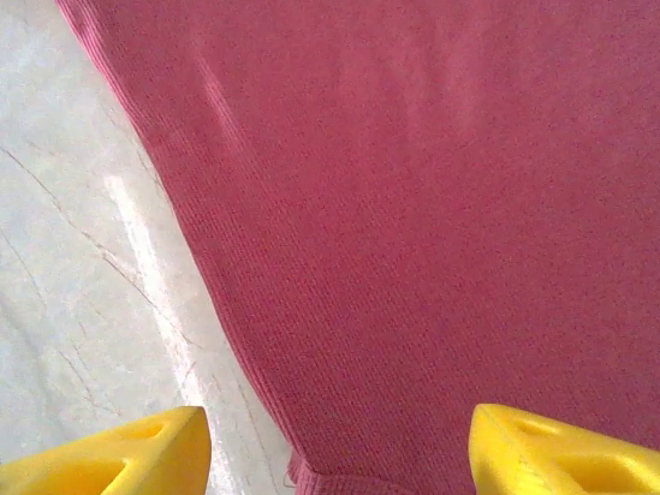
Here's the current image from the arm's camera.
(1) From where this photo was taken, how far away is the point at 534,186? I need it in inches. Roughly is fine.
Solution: 6in
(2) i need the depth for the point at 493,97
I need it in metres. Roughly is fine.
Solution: 0.17m
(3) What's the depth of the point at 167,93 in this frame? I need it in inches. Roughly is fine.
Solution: 7in
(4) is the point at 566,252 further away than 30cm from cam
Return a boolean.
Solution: false
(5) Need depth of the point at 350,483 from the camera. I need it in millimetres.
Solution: 150mm
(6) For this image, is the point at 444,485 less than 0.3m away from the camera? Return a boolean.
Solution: true
